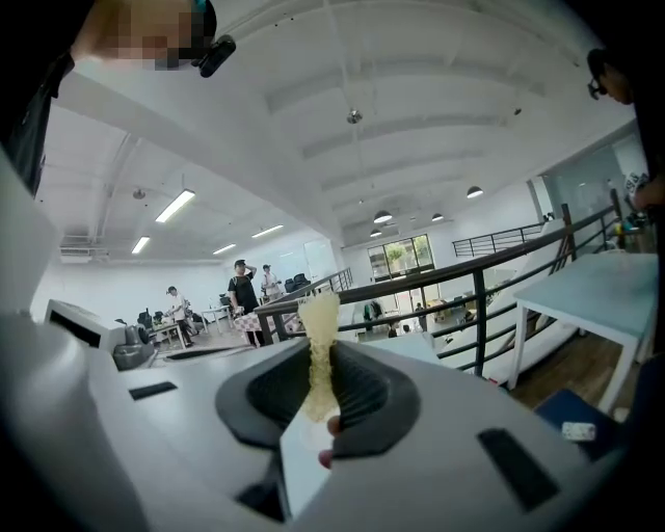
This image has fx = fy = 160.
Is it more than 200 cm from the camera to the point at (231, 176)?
No.

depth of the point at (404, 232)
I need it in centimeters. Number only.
566.1

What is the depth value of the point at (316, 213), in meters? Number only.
3.214

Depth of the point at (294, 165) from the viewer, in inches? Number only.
98.2

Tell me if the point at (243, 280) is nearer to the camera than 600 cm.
Yes.

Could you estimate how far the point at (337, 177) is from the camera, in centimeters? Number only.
386.0

